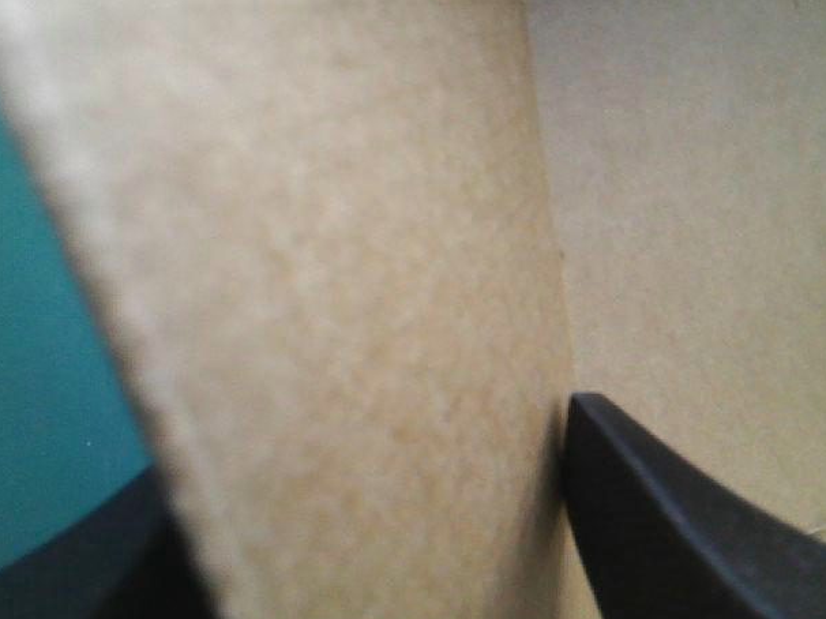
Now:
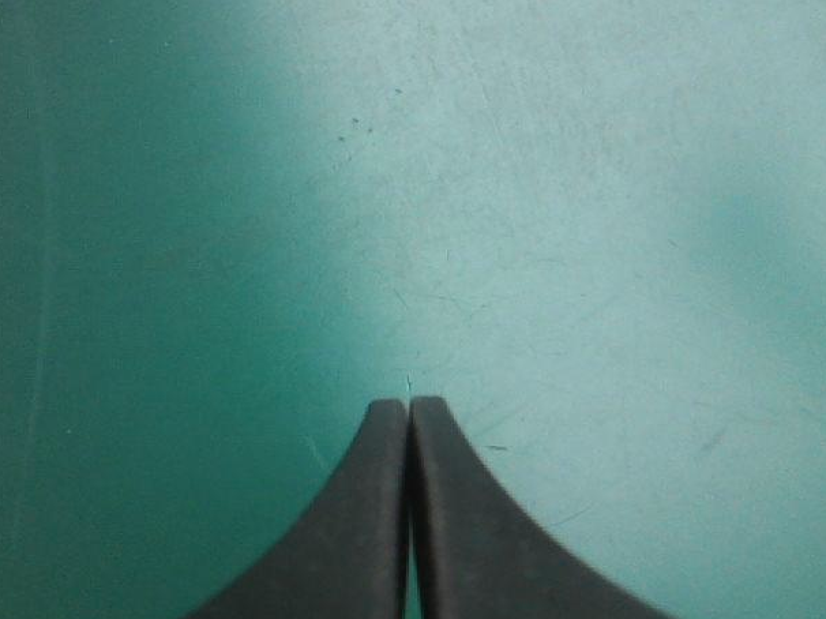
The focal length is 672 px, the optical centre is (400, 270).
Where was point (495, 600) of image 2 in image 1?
on the gripper
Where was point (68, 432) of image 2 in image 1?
out of view
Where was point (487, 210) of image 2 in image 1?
out of view
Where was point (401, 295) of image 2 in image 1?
out of view
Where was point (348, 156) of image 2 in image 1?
out of view
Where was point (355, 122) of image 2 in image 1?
out of view
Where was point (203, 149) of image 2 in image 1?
out of view
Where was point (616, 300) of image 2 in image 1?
out of view
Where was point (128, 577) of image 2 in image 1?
out of view
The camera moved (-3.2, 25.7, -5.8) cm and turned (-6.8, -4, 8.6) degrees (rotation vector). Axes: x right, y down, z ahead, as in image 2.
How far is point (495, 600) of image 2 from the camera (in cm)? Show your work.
Same point in image 1: it moves with the camera, so can't triangulate
Depth by eye ≈ 6.2 cm
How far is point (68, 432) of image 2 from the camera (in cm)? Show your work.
Same point in image 1: out of view, so can't triangulate
Depth by eye ≈ 33.0 cm
